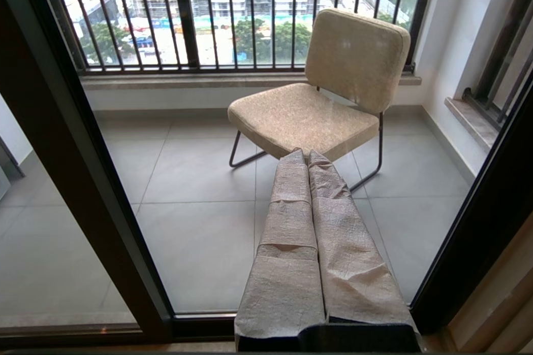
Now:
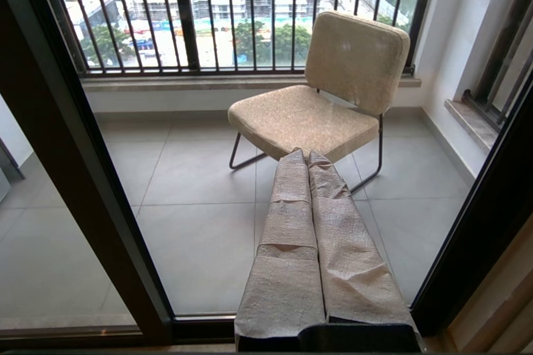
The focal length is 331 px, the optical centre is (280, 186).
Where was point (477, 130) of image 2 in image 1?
[477, 128]
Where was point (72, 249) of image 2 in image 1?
[72, 247]
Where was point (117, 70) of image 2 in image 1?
[116, 68]
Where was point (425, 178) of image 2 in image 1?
[425, 176]
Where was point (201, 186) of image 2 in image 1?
[201, 184]
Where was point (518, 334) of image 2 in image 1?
[518, 332]
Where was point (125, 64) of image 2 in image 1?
[124, 62]
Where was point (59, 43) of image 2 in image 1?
[58, 40]
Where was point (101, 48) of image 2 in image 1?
[100, 46]
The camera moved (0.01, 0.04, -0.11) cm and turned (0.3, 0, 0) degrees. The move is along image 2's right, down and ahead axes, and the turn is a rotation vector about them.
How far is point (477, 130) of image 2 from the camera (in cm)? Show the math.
Match in image 1: (477, 128)
Lens distortion: small
With the camera's turn undone = (477, 128) rotated by (-0.3, 0, 0) degrees = (477, 130)
Shift in x = 477 - 477 = 0 px, too small to triangulate
Depth by eye ≈ 165.6 cm
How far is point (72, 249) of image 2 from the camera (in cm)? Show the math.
Match in image 1: (72, 247)
Lens distortion: small
With the camera's turn undone = (72, 247) rotated by (-0.3, 0, 0) degrees = (72, 249)
Shift in x = 72 - 72 = 0 px, too small to triangulate
Depth by eye ≈ 148.0 cm
